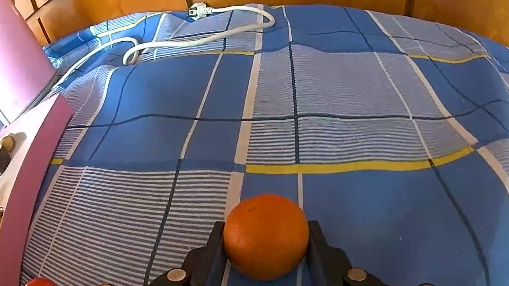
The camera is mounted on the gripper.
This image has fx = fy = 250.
Is it the blue checked cloth at pixel (x=434, y=158) or the orange at pixel (x=265, y=237) that's closer to the camera?
Answer: the orange
What width must the gripper clear to close on the orange at pixel (x=265, y=237)?
Answer: about 0.037 m
